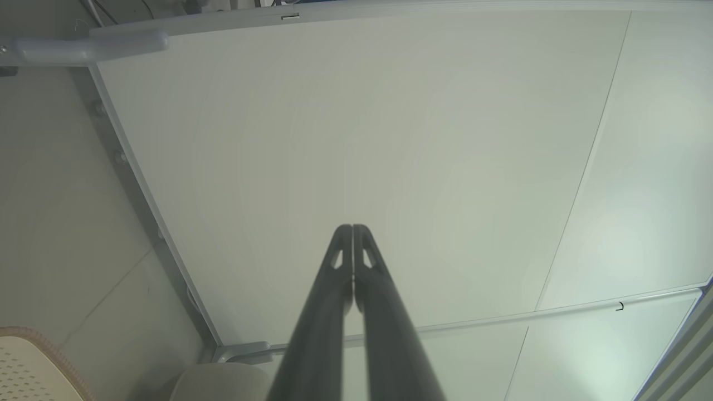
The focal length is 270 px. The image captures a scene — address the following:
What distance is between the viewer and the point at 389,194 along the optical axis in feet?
2.342

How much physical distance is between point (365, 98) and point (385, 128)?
0.270 ft

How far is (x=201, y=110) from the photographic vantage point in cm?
59.1

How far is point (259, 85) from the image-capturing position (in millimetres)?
574

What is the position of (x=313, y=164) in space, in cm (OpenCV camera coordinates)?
(-10.0, -7.1, 66.2)

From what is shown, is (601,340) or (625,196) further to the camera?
(601,340)

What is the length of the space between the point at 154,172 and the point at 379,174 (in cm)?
54.2

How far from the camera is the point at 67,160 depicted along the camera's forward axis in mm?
526

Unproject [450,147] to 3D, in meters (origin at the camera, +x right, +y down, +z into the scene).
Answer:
(0.233, -0.112, 0.665)

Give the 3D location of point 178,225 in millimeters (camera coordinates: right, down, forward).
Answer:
(-467, 86, 718)

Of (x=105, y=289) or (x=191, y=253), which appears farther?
(x=191, y=253)

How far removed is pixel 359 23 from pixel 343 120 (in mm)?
192

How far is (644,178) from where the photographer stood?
0.744 meters

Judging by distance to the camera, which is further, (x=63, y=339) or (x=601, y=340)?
(x=601, y=340)

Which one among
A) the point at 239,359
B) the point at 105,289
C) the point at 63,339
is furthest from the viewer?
the point at 239,359

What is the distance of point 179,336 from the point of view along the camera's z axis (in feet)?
2.722

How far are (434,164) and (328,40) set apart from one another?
14.55 inches

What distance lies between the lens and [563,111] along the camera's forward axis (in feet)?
2.108

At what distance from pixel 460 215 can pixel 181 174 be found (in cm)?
72.6

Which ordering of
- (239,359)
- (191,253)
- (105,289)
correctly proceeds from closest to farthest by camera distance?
(105,289) < (191,253) < (239,359)

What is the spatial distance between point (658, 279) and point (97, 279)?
171.5 cm

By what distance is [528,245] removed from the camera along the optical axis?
2.712 ft

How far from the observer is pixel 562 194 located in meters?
0.749
